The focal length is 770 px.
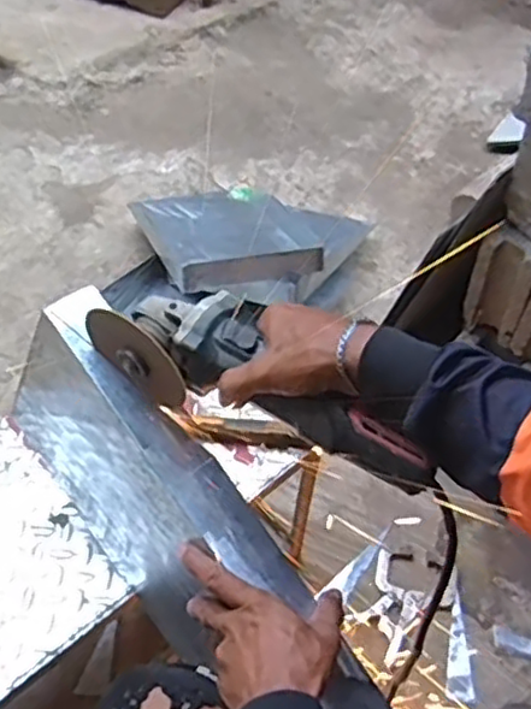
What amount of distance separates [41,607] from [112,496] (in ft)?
0.452

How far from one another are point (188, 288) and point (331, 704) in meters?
0.811

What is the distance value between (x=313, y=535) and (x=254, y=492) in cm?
31.1

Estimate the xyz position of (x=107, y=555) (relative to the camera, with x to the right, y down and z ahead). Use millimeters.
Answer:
(-176, 226, 844)

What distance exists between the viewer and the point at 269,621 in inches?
22.29

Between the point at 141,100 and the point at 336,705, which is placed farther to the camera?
the point at 141,100

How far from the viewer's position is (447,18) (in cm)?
243.7

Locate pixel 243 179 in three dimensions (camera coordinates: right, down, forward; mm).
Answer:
(-52, -409, 1832)

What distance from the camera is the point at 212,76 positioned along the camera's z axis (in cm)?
212.8

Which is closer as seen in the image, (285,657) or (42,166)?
(285,657)

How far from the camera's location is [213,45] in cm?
222.3

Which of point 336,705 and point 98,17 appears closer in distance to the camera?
point 336,705

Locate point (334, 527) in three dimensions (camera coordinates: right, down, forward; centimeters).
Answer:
(10.9, 27.9, 121.4)

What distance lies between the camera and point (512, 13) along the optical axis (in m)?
2.522

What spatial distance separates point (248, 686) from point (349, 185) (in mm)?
1499

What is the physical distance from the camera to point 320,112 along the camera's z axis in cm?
204.9

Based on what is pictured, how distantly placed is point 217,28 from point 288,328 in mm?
1959

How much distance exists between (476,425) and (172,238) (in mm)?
1091

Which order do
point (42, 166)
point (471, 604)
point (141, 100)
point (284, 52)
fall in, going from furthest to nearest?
point (284, 52)
point (141, 100)
point (42, 166)
point (471, 604)

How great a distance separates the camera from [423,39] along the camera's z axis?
2.348 meters

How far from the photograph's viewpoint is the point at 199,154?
1.902 metres

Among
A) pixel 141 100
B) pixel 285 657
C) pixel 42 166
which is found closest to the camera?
pixel 285 657

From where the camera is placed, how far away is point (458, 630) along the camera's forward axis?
1.116 meters
